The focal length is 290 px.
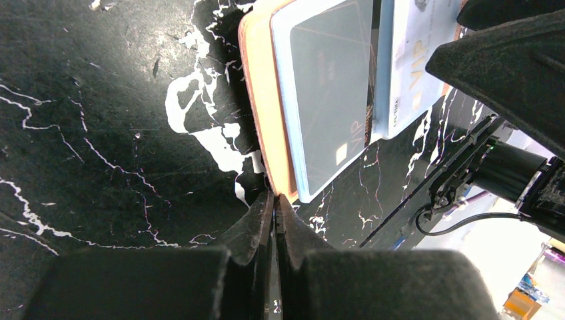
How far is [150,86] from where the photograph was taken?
9.1cm

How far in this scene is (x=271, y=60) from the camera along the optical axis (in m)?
0.097

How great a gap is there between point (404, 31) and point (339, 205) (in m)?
0.116

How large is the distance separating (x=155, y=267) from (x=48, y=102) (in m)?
0.071

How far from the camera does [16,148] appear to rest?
0.253 ft

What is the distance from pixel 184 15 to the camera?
0.287ft

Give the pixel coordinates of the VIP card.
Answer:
[420,60]

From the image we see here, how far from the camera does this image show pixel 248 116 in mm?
120

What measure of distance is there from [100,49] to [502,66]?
0.457 ft

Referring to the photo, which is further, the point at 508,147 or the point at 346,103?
the point at 508,147

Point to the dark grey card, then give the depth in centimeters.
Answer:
[330, 100], 12.6 centimeters

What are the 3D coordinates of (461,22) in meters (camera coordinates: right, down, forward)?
(0.105, -0.080, 0.163)

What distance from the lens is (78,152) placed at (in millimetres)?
87

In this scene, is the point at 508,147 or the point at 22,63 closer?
the point at 22,63

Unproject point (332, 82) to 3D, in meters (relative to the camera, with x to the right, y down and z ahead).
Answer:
(0.023, -0.034, 0.121)

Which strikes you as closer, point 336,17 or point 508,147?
point 336,17

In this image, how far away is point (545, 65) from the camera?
10.2 centimetres

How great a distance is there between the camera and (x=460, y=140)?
31.2 cm

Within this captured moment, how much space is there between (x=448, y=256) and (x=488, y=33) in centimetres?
11.3

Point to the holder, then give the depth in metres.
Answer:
[263, 100], 0.104 metres
